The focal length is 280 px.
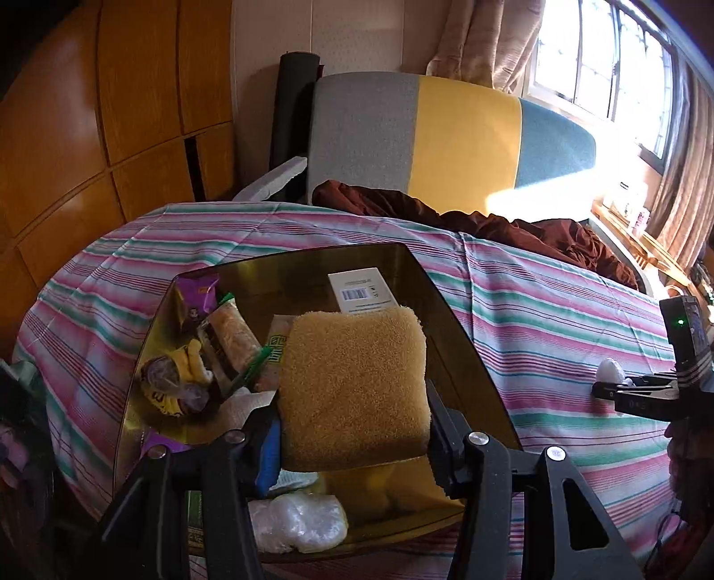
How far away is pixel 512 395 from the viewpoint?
0.232 meters

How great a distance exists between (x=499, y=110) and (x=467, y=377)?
97.3cm

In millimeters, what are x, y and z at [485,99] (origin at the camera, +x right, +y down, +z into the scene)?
(453, -739, 656)

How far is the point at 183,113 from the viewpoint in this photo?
0.704 m

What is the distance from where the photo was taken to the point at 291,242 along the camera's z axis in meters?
0.407

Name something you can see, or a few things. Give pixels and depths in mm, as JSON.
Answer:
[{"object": "box", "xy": [447, 315], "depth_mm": 233}]

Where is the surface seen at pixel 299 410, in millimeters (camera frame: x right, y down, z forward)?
(-19, 34, 90)

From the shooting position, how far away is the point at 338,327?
109 millimetres

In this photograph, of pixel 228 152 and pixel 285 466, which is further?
pixel 228 152

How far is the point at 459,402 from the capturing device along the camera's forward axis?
8.69 inches

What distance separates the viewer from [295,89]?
0.806 metres

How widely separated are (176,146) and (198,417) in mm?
1079

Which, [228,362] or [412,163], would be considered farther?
[412,163]

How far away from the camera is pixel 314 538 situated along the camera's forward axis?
11.2cm

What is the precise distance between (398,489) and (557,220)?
2.369 ft

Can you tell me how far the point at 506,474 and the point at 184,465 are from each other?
0.308ft

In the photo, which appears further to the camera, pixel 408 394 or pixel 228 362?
pixel 228 362

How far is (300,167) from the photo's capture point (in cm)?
86.8
